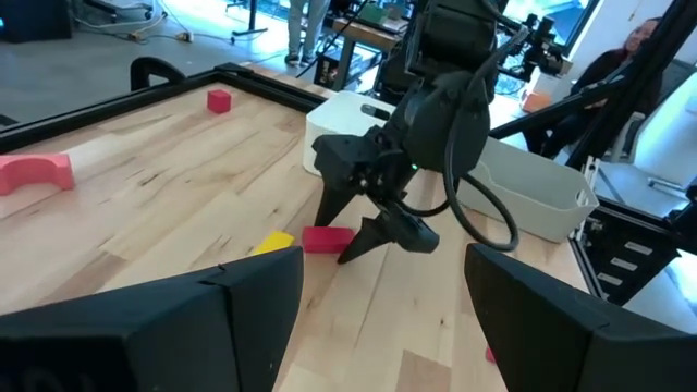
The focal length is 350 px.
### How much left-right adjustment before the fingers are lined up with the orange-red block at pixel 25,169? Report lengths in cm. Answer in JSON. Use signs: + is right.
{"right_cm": -35.3}

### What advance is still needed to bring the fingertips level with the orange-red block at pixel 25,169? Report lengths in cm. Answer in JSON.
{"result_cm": 25.6}

